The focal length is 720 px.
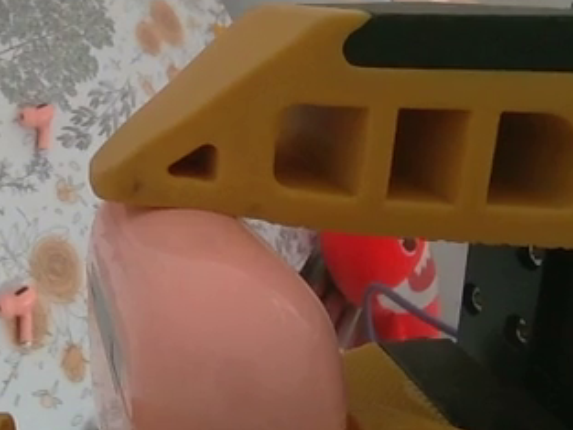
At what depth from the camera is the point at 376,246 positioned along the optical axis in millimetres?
660

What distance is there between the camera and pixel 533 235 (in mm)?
87

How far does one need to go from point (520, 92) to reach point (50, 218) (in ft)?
1.222

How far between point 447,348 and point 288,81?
0.090 meters

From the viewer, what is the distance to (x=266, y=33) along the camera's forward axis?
8.6 centimetres

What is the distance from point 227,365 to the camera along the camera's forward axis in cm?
6.3

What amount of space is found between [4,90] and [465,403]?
0.362 metres

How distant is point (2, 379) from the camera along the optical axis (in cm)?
35.3

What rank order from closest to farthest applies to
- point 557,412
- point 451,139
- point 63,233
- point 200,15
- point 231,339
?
point 231,339 → point 451,139 → point 557,412 → point 63,233 → point 200,15

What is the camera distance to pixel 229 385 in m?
0.062

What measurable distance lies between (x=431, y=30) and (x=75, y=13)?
1.536 feet

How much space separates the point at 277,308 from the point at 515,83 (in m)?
0.037

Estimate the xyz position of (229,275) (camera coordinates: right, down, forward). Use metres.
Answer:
(-0.005, 0.006, 0.068)

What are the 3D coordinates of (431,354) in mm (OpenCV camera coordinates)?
(28, 28, 152)

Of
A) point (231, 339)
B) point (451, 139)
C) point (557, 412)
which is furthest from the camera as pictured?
point (557, 412)

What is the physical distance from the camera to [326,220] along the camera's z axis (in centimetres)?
8.6

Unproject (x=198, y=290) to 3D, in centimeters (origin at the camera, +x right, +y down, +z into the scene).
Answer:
(-0.8, 0.7, 6.6)

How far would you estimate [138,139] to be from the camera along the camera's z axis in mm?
87

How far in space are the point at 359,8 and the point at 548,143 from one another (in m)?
0.027

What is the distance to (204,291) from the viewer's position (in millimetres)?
66

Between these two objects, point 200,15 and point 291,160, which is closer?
point 291,160

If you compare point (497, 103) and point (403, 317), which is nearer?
point (497, 103)
